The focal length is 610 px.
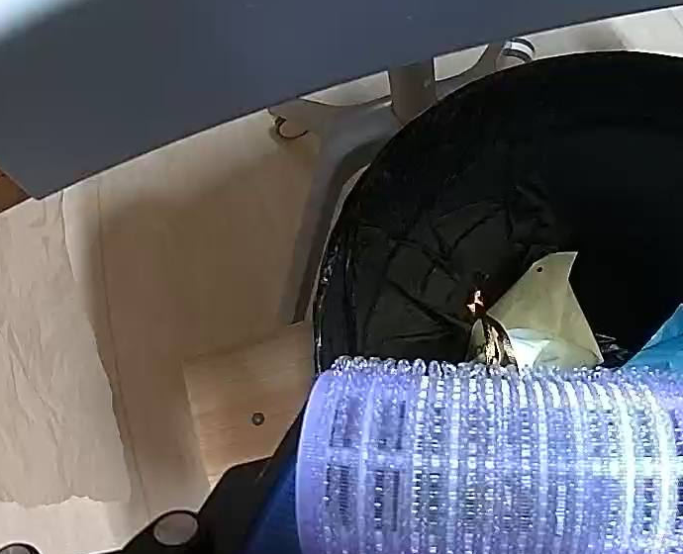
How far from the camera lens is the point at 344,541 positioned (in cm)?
8.8

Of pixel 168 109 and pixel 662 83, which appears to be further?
pixel 662 83

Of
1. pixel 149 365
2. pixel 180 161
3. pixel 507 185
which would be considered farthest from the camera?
pixel 180 161

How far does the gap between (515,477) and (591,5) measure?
7.5 cm

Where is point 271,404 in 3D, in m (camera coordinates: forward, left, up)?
(0.440, 0.054, -0.091)

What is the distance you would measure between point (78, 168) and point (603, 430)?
94mm

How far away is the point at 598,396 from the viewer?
0.09 metres

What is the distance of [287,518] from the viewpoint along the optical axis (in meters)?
0.09

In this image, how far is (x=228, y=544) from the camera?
0.08 meters

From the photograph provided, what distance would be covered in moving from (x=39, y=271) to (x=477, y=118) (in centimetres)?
38.2

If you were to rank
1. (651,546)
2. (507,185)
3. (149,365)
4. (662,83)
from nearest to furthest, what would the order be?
(651,546) < (662,83) < (507,185) < (149,365)

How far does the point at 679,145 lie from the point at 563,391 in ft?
0.62

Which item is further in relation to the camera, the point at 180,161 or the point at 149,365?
the point at 180,161

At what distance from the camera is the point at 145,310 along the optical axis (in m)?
0.81

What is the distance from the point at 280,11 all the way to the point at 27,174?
0.05m

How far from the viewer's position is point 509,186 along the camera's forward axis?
262mm

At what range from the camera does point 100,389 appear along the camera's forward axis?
45.5cm

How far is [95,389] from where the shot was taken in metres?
0.45

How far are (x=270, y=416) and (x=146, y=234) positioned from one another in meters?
0.52

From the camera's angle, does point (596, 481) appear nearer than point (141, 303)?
Yes

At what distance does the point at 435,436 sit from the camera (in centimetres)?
9.1

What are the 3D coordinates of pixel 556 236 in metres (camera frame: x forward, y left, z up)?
(0.301, -0.111, 0.021)

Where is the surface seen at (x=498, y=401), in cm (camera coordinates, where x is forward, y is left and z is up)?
(9.4, -2.5, -2.0)
